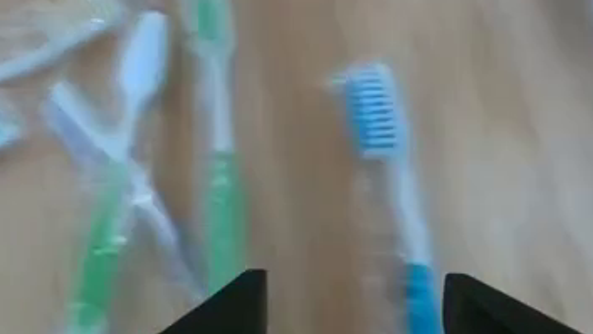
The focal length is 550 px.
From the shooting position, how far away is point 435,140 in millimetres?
181

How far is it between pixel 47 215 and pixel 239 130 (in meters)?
0.079

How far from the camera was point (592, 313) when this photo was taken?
16.0 cm

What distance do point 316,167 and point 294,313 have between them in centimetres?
4.9

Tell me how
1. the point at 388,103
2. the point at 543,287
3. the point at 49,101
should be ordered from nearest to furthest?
the point at 543,287 < the point at 388,103 < the point at 49,101

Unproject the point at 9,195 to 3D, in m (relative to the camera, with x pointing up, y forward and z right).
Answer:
(-0.011, 0.207, -0.109)

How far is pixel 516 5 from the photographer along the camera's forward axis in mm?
185

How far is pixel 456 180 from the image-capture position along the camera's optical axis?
6.96 inches

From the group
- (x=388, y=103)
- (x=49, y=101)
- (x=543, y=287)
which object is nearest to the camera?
(x=543, y=287)

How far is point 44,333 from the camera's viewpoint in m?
0.193

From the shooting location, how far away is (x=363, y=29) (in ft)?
0.635

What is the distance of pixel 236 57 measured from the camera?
0.201 metres

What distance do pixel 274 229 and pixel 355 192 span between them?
30 mm

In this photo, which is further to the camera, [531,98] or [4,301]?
[4,301]

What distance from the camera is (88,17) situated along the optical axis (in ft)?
0.710

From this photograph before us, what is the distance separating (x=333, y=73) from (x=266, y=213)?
0.178ft

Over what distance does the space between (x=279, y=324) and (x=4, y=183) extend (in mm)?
120

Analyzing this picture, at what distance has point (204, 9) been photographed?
20.7 centimetres

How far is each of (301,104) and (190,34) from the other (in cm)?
5.1

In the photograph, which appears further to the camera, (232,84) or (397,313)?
(232,84)

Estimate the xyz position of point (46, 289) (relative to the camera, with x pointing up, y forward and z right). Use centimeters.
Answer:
(-4.5, 19.6, -9.1)

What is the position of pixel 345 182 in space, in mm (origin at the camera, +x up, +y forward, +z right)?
(-5, 183, 16)
